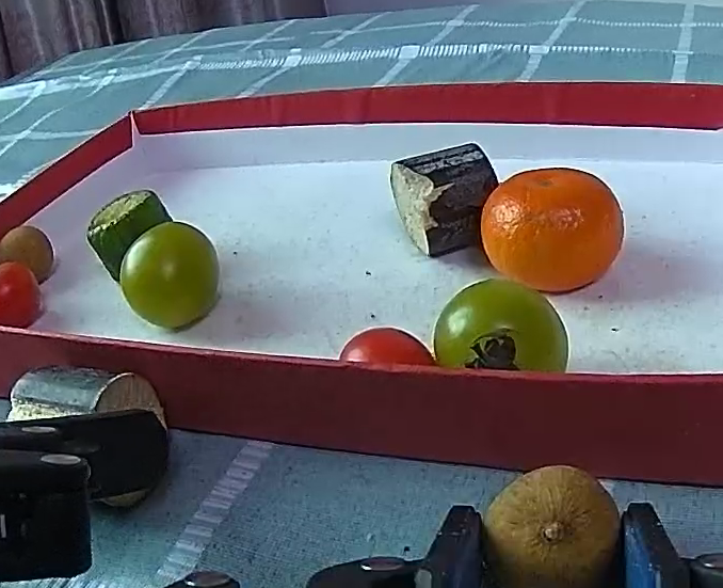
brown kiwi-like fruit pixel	550,535
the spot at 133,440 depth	19.3cm
